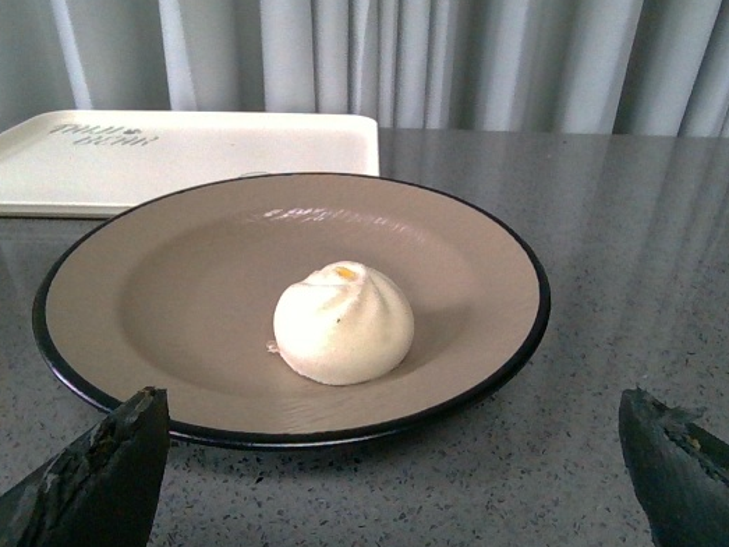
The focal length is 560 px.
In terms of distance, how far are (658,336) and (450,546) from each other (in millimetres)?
181

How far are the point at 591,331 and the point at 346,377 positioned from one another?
0.490 ft

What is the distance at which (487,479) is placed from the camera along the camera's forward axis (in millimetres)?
214

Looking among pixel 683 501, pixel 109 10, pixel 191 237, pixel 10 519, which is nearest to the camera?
pixel 10 519

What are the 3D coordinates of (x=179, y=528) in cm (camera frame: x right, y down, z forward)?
(-6.5, 8.9, 19.0)

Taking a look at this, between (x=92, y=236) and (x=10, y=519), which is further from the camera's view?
(x=92, y=236)

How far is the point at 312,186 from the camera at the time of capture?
0.34 meters

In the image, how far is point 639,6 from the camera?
58.9 centimetres

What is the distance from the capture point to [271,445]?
164mm

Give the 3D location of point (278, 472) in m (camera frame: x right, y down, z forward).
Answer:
(-0.034, 0.077, 0.212)

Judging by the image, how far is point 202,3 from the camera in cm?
59.2

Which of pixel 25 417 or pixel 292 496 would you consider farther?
pixel 25 417

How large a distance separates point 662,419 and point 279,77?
1.994ft

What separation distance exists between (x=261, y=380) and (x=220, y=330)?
4.1 centimetres

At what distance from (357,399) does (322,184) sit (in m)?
0.18

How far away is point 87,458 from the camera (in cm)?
7.5

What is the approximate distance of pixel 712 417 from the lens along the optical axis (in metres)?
0.25

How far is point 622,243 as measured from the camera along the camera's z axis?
1.324ft

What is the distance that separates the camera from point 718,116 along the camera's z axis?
64.4cm

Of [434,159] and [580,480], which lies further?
[434,159]

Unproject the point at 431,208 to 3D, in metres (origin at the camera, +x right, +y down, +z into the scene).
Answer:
(0.038, -0.037, 0.323)

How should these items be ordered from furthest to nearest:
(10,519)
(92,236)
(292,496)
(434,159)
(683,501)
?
(434,159), (92,236), (292,496), (683,501), (10,519)

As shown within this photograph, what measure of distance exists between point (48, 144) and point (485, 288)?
1.707 ft
